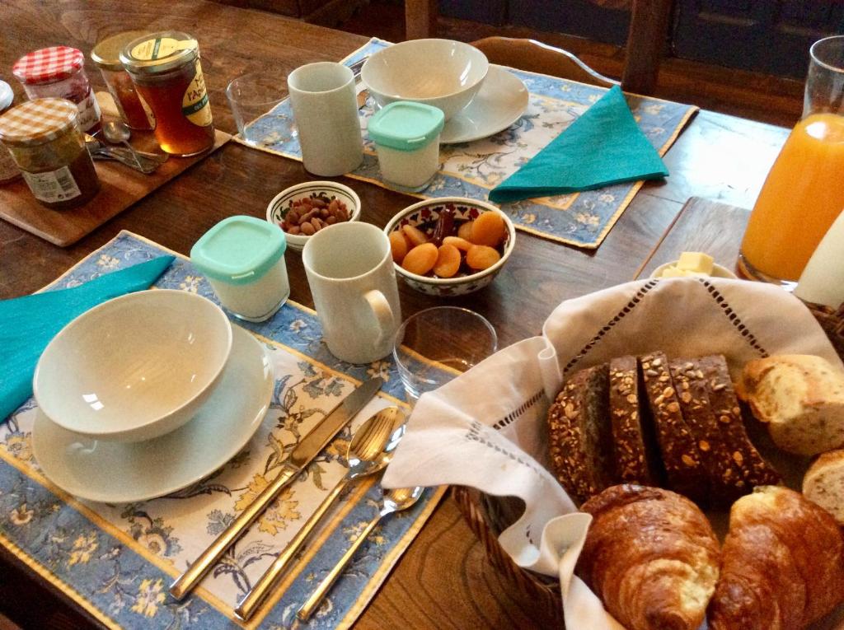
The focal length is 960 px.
depth from camera for the blue floral placemat at (511, 156)
A: 1374 millimetres
B: 945 millimetres
C: 1996 millimetres
B
Compute the depth of the small ceramic dish at (134, 365) in camera coordinates.
A: 727 millimetres
B: 6239 millimetres
C: 1488 millimetres
D: 3047 millimetres
A
How far are the white plate at (169, 449) and the butter knife at (278, 484) from each other?
A: 57 millimetres
B: 84 millimetres
B
How far into the scene is the teal cloth napkin at (588, 155), counting from the camera?
A: 1754 millimetres
B: 923 millimetres
C: 485 millimetres
D: 255 millimetres
B
